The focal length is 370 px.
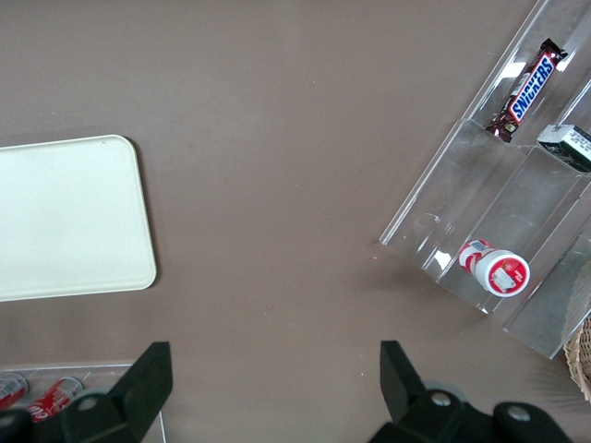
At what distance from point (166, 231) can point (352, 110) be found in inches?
14.23

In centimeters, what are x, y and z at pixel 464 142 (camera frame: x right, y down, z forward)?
(24.6, -11.5, 55.3)

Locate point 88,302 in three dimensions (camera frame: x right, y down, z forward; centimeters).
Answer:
(-37.4, 14.7, 64.8)

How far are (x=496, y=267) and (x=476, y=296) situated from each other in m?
0.211

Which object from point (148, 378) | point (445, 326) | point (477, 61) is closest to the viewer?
point (148, 378)

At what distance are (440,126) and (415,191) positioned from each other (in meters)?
0.104

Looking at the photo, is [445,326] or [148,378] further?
[445,326]

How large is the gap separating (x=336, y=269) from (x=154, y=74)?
1.386 feet

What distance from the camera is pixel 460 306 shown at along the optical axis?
605mm

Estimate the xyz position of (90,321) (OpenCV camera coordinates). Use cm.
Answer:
(-37.6, 18.4, 65.8)

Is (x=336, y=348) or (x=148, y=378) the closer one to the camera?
(x=148, y=378)

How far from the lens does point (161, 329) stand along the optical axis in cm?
64.8

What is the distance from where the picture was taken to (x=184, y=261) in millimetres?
622

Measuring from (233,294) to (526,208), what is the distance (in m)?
0.490

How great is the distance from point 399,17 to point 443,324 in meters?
0.486

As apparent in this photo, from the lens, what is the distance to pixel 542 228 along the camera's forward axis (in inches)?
22.37

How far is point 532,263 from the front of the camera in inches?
22.33

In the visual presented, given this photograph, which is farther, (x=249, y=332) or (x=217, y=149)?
(x=249, y=332)

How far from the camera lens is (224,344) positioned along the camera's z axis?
646 mm

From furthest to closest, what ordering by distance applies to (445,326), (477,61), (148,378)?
(445,326), (477,61), (148,378)

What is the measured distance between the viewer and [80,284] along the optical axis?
63.9 cm

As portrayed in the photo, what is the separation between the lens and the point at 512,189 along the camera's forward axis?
56.4 cm

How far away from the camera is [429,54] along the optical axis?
0.542 metres
